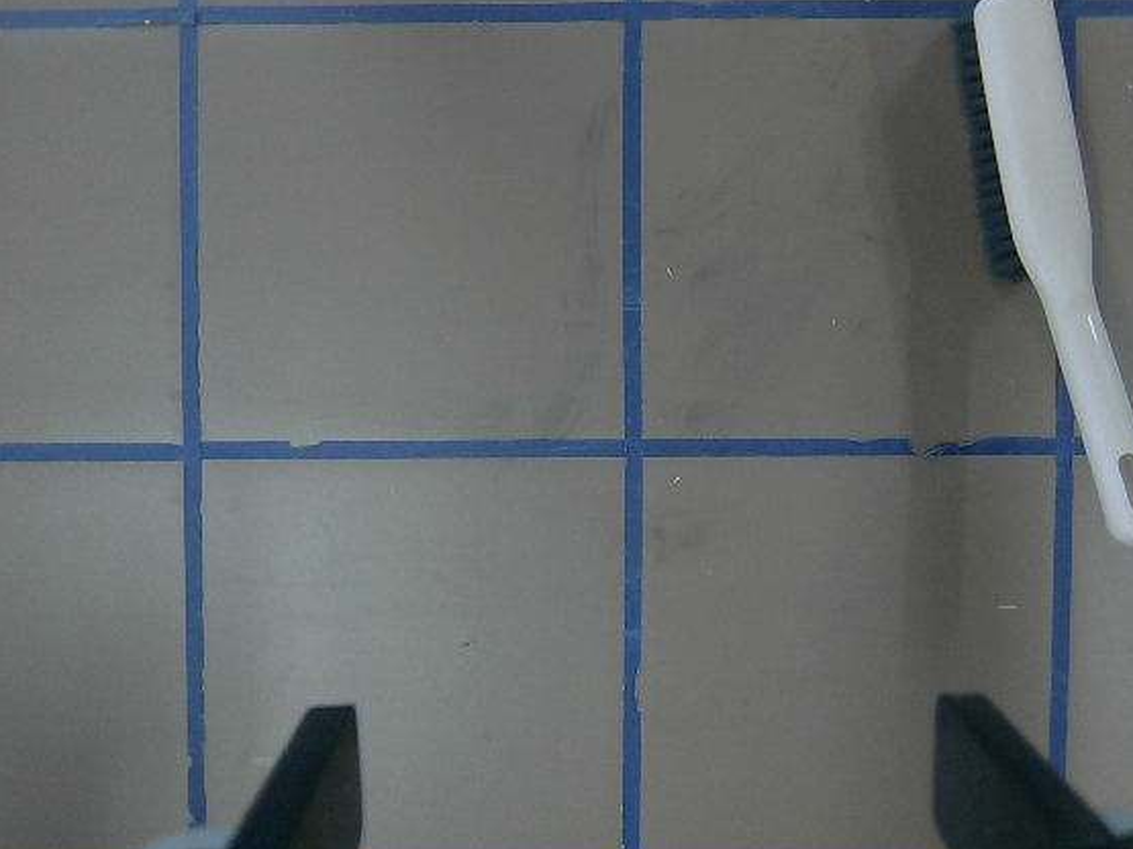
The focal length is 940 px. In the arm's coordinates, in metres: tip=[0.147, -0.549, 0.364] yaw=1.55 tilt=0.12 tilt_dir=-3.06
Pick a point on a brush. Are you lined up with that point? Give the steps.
Brush: at (1031, 205)
Going straight down, the gripper lands at: (605, 501)
Offset right in the picture ~ 0.215 m
Offset up in the picture ~ 0.149 m
Picture right, in the arm's axes = (cos(yaw), sin(yaw)) = (cos(1.55), sin(1.55)) = (0.021, 1.000)
Picture up, in the arm's axes = (-sin(yaw), cos(yaw)) = (-1.000, 0.021)
Move = offset right * picture right + offset up * picture up = 0.215 * (0.021, 1.000) + 0.149 * (-1.000, 0.021) = (-0.144, 0.218) m
Target = tip + move = (0.147, -0.549) + (-0.144, 0.218) = (0.003, -0.331) m
Length of the move = sqrt((-0.144)**2 + 0.218**2) = 0.261 m
Lined up (within 0.02 m)? 0.261 >= 0.02, so no
